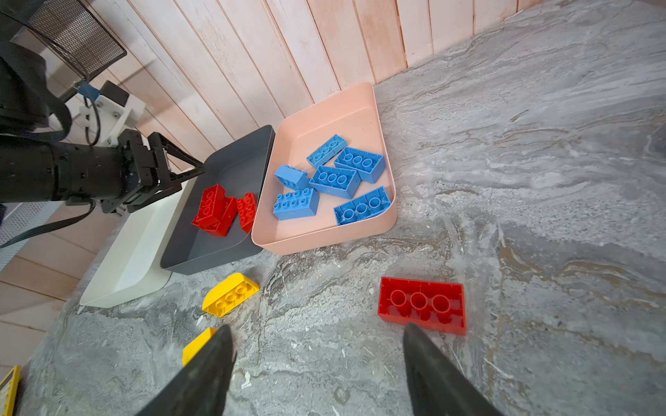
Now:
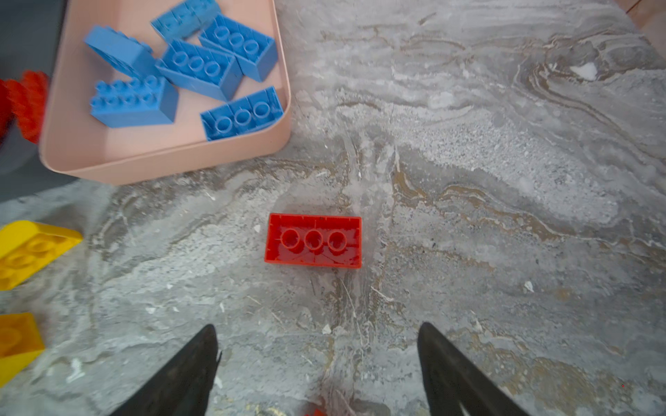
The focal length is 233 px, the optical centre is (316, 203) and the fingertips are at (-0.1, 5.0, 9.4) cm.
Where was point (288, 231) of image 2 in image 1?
[396, 291]
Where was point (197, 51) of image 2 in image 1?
[333, 170]
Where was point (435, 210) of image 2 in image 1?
[556, 286]
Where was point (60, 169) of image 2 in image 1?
[258, 244]
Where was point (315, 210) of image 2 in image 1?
[420, 278]
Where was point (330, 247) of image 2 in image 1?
[435, 309]
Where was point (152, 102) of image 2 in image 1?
[305, 203]
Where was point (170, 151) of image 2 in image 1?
[314, 233]
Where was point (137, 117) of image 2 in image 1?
[296, 212]
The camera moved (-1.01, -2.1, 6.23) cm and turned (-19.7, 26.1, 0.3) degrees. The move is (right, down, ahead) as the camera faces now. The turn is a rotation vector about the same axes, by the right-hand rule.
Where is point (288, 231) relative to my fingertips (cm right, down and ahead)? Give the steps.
In image 1: (396, 291)
Lens distortion: small, but non-square pixels can throw off triangulation
Depth ≈ 16.1 cm
Right of the camera = (x − centre x) × depth ÷ focal length = (288 − 316) × 16.1 ÷ 233 = -1.9 cm
Down from the camera = (y − centre y) × depth ÷ focal length = (231 − 203) × 16.1 ÷ 233 = 1.9 cm
Offset = (right, down, depth) − fingertips = (-1.9, 1.9, 16.1) − (-0.1, 5.0, 9.4) = (-1.8, -3.1, 6.7) cm
Would the fingertips close on that exact spot? no
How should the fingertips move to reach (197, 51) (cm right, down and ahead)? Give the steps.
In image 1: (333, 170)
Lens distortion: small, but non-square pixels can throw off triangulation
Depth ≈ 20.8 cm
Right of the camera ≈ -10.6 cm
Down from the camera ≈ -12.8 cm
Offset = (right, down, depth) − fingertips = (-10.6, -12.8, 20.8) − (-0.1, 5.0, 9.4) = (-10.5, -17.8, 11.4) cm
Would the fingertips close on that exact spot? no
